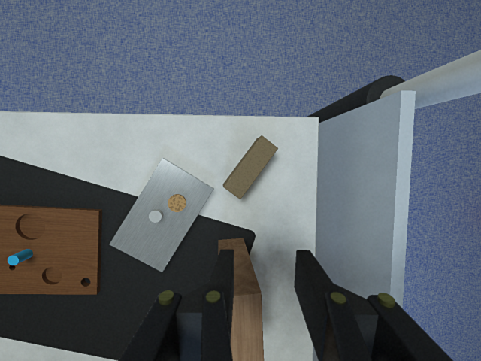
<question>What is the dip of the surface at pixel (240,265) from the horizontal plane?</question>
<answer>90 deg</answer>
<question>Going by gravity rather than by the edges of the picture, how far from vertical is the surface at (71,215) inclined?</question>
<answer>90 deg</answer>
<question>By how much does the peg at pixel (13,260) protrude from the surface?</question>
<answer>1.0 in</answer>
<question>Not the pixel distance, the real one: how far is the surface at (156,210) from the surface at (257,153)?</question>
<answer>7.3 in</answer>
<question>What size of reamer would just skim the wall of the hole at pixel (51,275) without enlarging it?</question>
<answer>1.2 in</answer>
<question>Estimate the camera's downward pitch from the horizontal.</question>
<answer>82 deg</answer>
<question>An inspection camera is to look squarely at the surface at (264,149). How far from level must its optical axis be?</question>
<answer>90 deg</answer>
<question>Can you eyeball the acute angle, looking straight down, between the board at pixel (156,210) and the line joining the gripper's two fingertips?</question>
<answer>58 deg</answer>
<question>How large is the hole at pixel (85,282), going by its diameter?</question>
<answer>0.6 in</answer>
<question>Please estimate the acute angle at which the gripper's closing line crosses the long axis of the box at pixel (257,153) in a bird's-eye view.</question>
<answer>53 deg</answer>
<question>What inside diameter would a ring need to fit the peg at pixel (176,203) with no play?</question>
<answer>1.1 in</answer>
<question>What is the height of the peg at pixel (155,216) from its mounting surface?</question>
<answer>0.5 in</answer>
